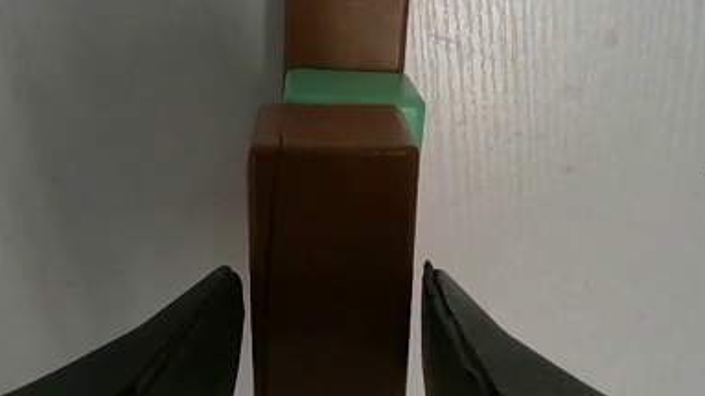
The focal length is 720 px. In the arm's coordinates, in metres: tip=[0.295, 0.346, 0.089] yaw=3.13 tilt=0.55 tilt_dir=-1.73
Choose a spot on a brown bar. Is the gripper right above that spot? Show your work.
Brown bar: pixel (334, 275)
Going straight down, the gripper lands at: (330, 282)
Gap right in the picture ≈ 0.000 m
Gap up in the picture ≈ 0.008 m
Picture right, in the arm's axes = (cos(yaw), sin(yaw)) = (cos(3.13), sin(3.13)) = (-1.000, 0.012)
Picture up, in the arm's axes = (-sin(yaw), cos(yaw)) = (-0.012, -1.000)
Move = gap right × picture right + gap up × picture up = 0.000 × (-1.000, 0.012) + 0.008 × (-0.012, -1.000) = (0.000, -0.008) m
Goal = tip + move = (0.295, 0.346) + (0.000, -0.008) = (0.295, 0.338) m
Length of the move = √(0.000² + (-0.008)²) = 0.008 m
Lined up (within 0.02 m)? 0.008 < 0.02, so yes
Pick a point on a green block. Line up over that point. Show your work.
Green block: pixel (350, 89)
Going straight down, the gripper lands at: (330, 282)
Gap right in the picture ≈ 0.007 m
Gap up in the picture ≈ 0.035 m
Picture right, in the arm's axes = (cos(yaw), sin(yaw)) = (cos(3.13), sin(3.13)) = (-1.000, 0.012)
Picture up, in the arm's axes = (-sin(yaw), cos(yaw)) = (-0.012, -1.000)
Move = gap right × picture right + gap up × picture up = 0.007 × (-1.000, 0.012) + 0.035 × (-0.012, -1.000) = (-0.007, -0.035) m
Goal = tip + move = (0.295, 0.346) + (-0.007, -0.035) = (0.288, 0.311) m
Length of the move = √((-0.007)² + (-0.035)²) = 0.036 m
Lined up to begin with (within 0.02 m)? 0.036 ≥ 0.02, so no
